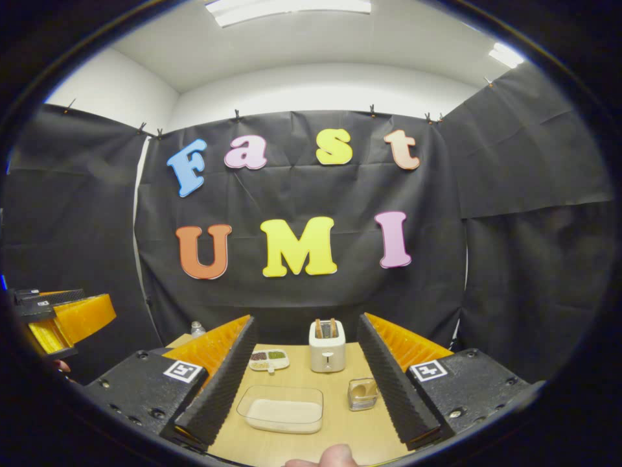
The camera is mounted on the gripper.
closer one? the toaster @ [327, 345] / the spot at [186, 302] The toaster @ [327, 345] sits closer.
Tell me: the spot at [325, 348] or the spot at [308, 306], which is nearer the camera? Looks like the spot at [325, 348].
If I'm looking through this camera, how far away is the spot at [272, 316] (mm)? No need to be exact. The camera is 932 mm from the spot at [272, 316].
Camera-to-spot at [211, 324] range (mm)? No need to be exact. Its depth is about 900 mm.
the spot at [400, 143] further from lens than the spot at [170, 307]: Yes.
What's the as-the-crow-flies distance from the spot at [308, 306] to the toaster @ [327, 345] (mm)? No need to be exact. approx 358 mm
